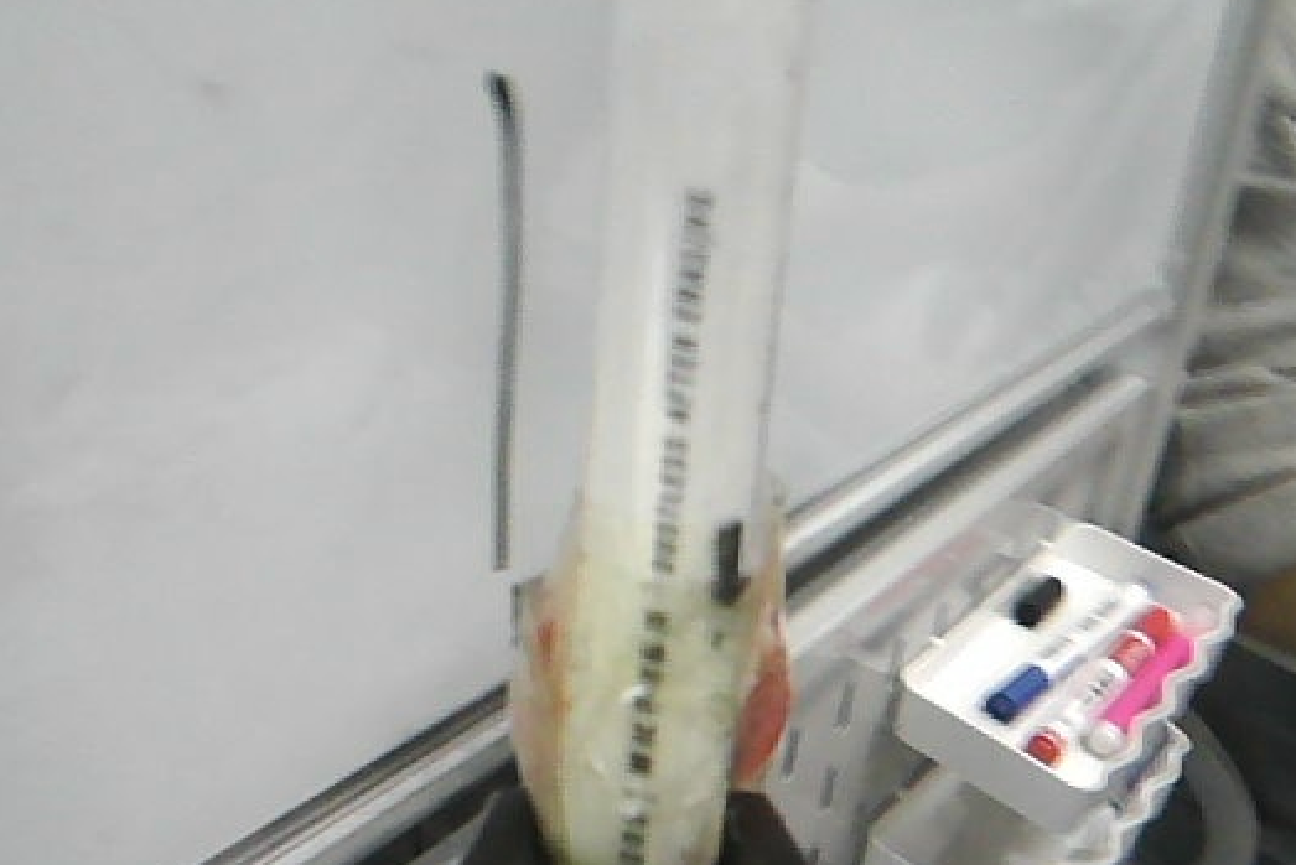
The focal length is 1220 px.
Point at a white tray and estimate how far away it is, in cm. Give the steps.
Location: (947, 680)
Endpoints: (980, 607), (1164, 730)
Apparent size = √((1164 − 980)² + (730 − 607)²) = 221 px
True size ≈ 9.6 cm
Distance = focal length × true size / apparent size = 1220 × 9.6 / 221 = 53.0 cm
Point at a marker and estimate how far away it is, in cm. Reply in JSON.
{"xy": [1064, 655], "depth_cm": 55.6}
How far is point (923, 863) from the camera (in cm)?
54.9
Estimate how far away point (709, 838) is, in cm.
10.8
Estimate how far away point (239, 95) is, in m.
0.171
